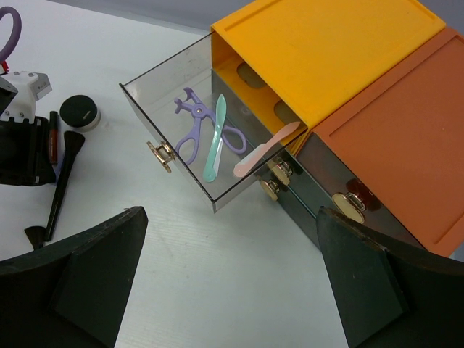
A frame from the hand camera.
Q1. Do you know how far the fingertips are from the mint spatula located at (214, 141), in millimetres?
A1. roughly 193 millimetres

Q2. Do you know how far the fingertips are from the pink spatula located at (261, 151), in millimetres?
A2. roughly 196 millimetres

